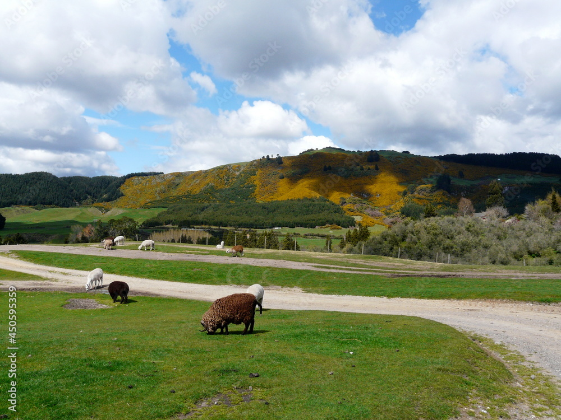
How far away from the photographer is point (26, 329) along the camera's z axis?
14461 millimetres

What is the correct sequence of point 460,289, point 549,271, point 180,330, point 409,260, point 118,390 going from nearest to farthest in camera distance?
point 118,390
point 180,330
point 460,289
point 549,271
point 409,260

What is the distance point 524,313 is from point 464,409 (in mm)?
18092

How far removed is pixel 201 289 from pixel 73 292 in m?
9.84

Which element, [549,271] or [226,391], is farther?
[549,271]

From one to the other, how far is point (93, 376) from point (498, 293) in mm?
28620

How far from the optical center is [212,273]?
34.7 meters

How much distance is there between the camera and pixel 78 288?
27500mm

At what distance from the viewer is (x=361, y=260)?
161ft

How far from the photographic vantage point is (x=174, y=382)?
751cm

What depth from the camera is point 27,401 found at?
5902 millimetres

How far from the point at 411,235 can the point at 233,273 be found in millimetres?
40920

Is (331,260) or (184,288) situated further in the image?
(331,260)

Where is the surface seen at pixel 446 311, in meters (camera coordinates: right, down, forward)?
(11.14, 6.82, 21.89)

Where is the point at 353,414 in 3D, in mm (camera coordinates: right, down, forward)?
(1470, 4150, 6617)

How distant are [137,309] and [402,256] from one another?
4790 centimetres

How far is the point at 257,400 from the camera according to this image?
698 cm

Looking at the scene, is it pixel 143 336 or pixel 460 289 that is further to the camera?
pixel 460 289

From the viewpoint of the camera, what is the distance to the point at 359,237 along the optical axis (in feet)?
232

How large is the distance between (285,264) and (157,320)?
81.3 feet

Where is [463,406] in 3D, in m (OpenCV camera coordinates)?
(4.29, 4.62, 7.68)

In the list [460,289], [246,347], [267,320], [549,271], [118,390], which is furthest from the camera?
[549,271]

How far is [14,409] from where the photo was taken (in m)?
5.62
